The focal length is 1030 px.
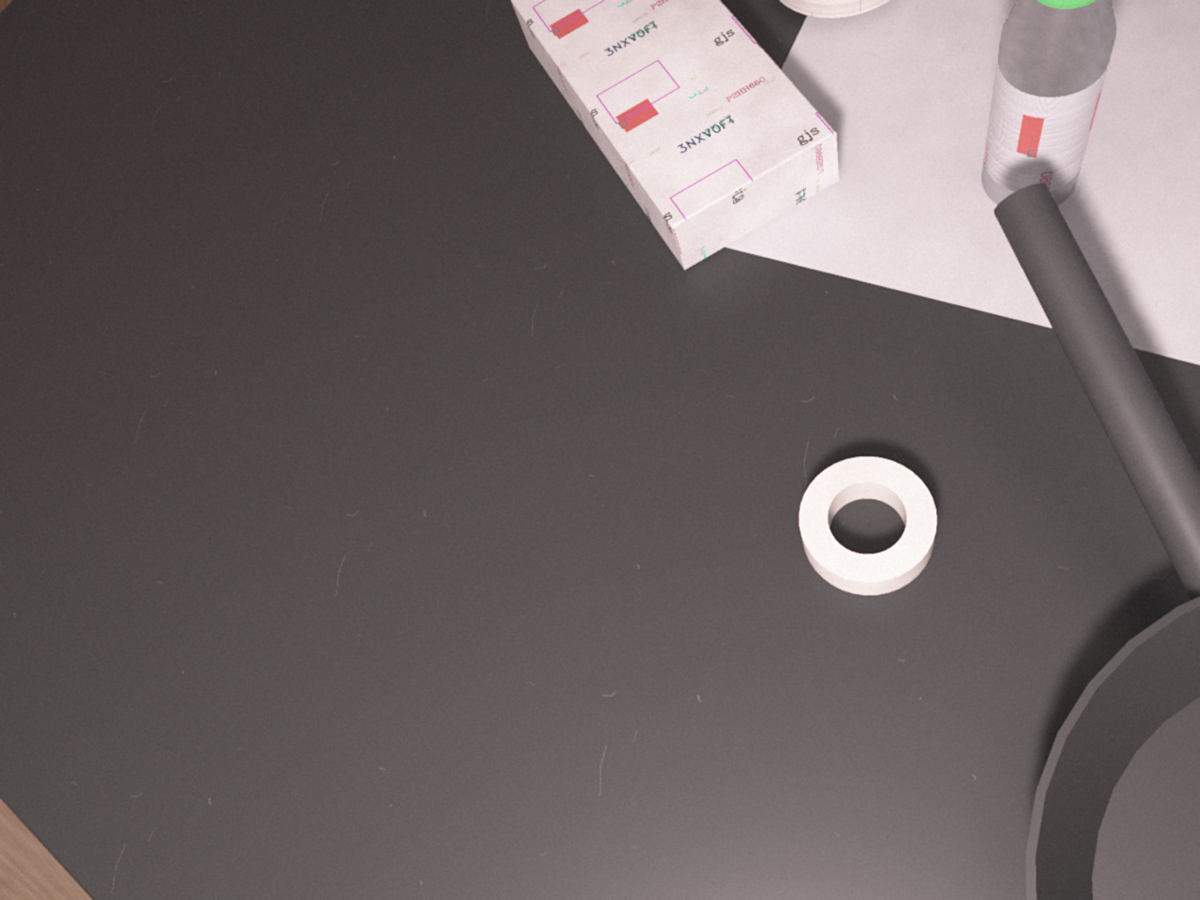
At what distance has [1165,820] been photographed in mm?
372

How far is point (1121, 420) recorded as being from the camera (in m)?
0.383

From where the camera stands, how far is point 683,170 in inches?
19.67

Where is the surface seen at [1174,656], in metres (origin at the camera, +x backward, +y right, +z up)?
(-0.369, 0.205, -0.074)

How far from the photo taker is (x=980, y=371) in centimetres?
46.2

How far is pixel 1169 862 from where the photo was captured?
0.366m

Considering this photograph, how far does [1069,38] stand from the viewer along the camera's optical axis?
39.6 cm

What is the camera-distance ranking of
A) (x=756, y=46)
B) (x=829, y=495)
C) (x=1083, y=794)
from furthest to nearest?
(x=756, y=46) → (x=829, y=495) → (x=1083, y=794)

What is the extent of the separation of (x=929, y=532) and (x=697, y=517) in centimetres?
10.1

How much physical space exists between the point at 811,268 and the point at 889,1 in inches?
6.78

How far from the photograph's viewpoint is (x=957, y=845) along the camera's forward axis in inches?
15.28

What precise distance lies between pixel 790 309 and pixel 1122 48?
21.3 centimetres

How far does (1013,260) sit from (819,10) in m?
0.181

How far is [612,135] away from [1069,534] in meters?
0.285

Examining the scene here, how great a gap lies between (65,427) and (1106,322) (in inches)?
20.74

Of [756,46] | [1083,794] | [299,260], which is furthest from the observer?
[299,260]

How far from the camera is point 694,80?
1.708 ft

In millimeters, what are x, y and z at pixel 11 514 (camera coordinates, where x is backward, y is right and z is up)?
(-562, -321, -35)

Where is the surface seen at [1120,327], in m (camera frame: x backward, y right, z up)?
(-0.393, 0.198, 0.047)

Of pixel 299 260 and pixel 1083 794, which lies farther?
pixel 299 260

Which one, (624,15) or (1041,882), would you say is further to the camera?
(624,15)

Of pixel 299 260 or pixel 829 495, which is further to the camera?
pixel 299 260

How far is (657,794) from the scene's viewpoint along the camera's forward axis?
1.384 ft
